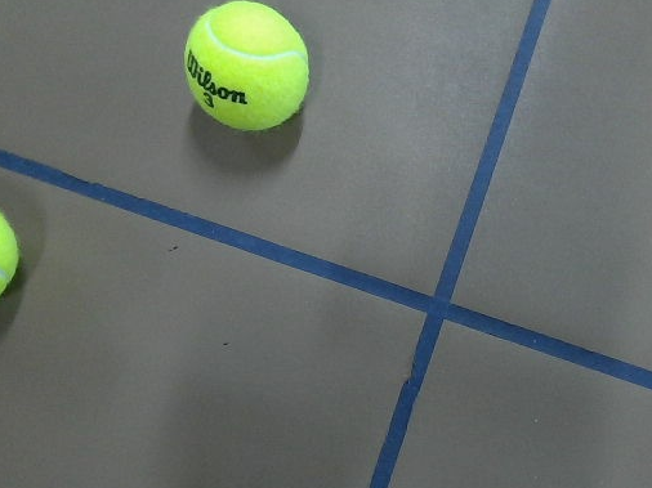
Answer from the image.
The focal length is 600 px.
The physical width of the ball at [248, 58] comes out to 6.3 centimetres.
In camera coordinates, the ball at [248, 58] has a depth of 30.5 centimetres.
